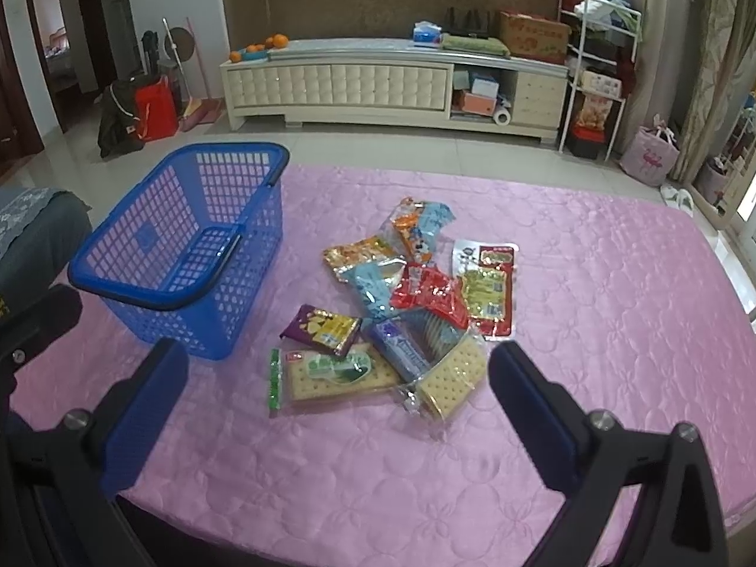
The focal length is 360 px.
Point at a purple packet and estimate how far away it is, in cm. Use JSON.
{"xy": [320, 329], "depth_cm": 35.8}
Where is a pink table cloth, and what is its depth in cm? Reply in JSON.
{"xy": [601, 309], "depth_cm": 35.6}
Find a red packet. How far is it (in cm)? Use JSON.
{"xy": [429, 295], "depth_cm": 34.9}
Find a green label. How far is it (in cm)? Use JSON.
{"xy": [335, 374], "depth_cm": 31.6}
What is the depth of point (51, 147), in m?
2.12
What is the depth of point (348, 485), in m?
0.25
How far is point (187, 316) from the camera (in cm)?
27.8
